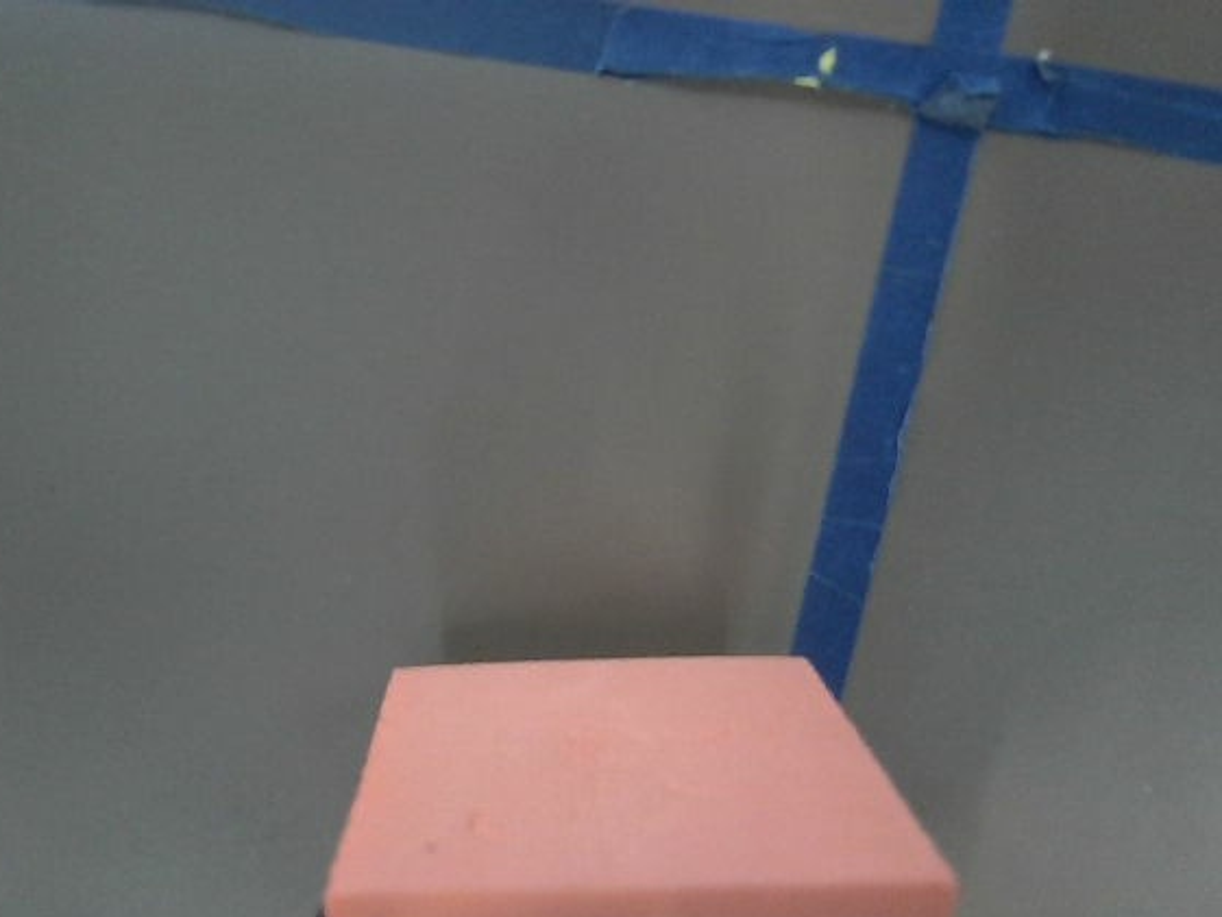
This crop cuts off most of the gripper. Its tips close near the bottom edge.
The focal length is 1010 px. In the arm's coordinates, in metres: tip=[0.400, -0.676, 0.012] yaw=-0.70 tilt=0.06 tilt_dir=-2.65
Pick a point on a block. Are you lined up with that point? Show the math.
Block: pixel (663, 850)
Spot straight below the gripper: (601, 852)
Error right in the image ≈ 0.004 m
Error up in the image ≈ 0.034 m
Image right, in the arm's axes = (cos(yaw), sin(yaw)) = (cos(-0.70), sin(-0.70)) = (0.765, -0.644)
Image up, in the arm's axes = (-sin(yaw), cos(yaw)) = (0.644, 0.765)
Move = error right × image right + error up × image up = 0.004 × (0.765, -0.644) + 0.034 × (0.644, 0.765) = (0.025, 0.023) m
Target = tip + move = (0.400, -0.676) + (0.025, 0.023) = (0.425, -0.653) m
Distance to move = √(0.025² + 0.023²) = 0.034 m
Lined up (within 0.02 m)? 0.034 ≥ 0.02, so no
